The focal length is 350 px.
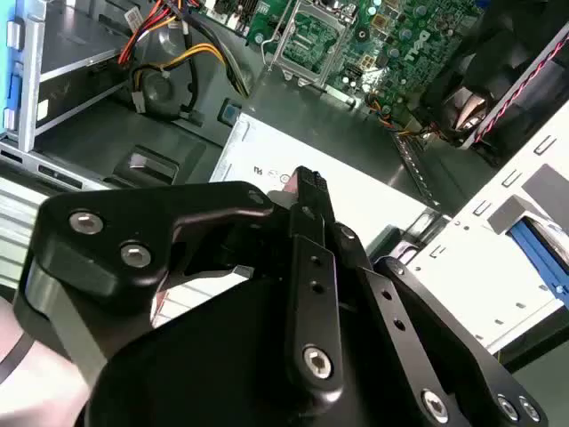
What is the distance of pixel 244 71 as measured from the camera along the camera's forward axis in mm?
326

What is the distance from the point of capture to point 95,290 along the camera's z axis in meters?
0.068

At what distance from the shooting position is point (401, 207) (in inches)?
8.75

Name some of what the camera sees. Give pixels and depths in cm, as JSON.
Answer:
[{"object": "blue strip", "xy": [533, 250], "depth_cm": 33.1}]

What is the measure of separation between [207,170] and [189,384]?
277 millimetres

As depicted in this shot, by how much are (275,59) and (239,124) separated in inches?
4.52

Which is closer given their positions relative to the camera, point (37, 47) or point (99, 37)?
point (37, 47)

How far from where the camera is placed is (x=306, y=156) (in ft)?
0.679

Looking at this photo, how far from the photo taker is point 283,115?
22.2 cm

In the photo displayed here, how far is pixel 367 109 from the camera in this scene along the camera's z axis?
32.7 cm

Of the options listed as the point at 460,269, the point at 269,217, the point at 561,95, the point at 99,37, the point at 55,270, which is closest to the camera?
the point at 55,270

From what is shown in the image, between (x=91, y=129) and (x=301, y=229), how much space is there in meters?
0.241

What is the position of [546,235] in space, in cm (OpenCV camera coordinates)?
(25.4, 2.3, 33.6)

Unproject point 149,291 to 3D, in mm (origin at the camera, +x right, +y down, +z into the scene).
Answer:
(-27, 16, 70)

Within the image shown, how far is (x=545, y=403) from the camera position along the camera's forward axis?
1658 millimetres

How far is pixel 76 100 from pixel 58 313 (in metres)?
0.228

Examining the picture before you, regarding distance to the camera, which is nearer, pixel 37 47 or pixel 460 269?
pixel 37 47

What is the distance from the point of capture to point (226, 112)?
0.348m
